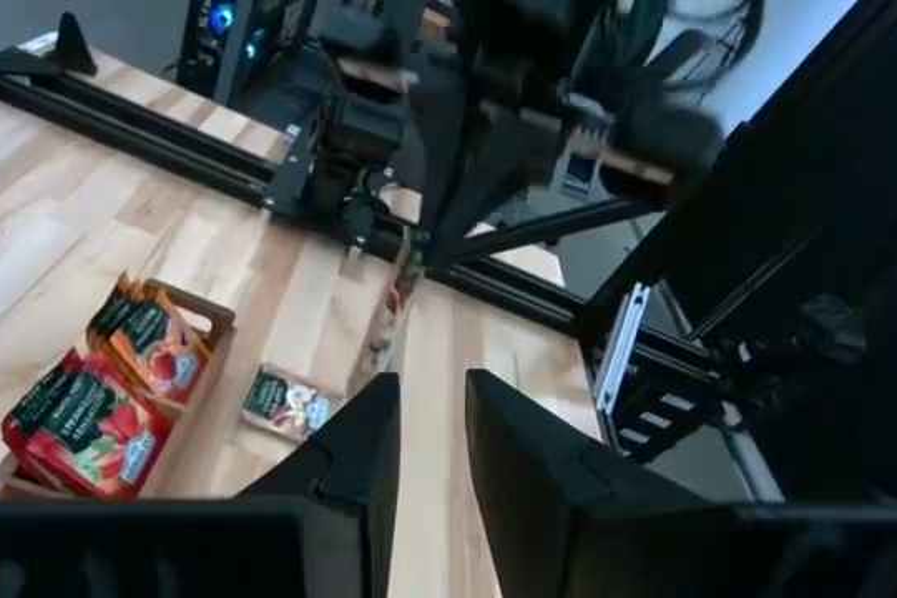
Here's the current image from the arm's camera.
[request] Would the red strawberry tea packet located at column 97, row 441 be described as being to the right of the gripper?
[reply] No.
[request] Which lateral direction should the end effector move to get clear of the tray located at column 9, row 487?
[reply] right
[request] I need the gripper to get closer to the tray located at column 9, row 487. In the image, should it go down or up?
[reply] down
